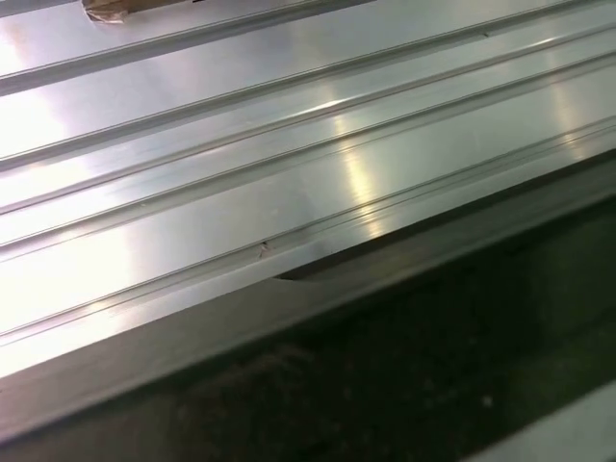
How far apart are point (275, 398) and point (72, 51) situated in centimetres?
19.4

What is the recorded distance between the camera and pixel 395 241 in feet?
0.657

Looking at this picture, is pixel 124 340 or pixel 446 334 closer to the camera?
pixel 446 334

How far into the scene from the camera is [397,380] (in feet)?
0.438

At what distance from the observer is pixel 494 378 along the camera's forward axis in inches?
5.74

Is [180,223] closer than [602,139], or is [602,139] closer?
[180,223]

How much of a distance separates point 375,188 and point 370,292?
0.063m

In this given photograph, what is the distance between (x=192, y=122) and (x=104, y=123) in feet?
0.141

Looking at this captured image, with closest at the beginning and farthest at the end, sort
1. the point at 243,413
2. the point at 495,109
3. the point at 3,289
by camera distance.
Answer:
the point at 243,413 < the point at 3,289 < the point at 495,109

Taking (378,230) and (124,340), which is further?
(378,230)

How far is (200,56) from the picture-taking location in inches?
7.86

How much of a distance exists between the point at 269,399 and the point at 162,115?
0.148 m

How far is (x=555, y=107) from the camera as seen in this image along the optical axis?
0.225 metres

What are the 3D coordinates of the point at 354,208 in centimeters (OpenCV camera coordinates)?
(2.5, -1.4, 20.4)

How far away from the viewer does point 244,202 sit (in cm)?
19.6

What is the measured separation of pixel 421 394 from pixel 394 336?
22 millimetres

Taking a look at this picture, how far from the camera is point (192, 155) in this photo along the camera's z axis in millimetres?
194

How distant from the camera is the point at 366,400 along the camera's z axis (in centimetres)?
13.1

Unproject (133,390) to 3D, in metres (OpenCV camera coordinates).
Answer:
(-0.060, 0.053, 0.130)

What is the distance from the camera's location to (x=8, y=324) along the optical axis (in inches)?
6.94

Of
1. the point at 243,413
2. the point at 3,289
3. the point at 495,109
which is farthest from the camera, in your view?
the point at 495,109

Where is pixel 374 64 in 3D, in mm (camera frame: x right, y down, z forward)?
(37, -96, 213)

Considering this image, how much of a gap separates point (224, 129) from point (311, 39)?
71 mm
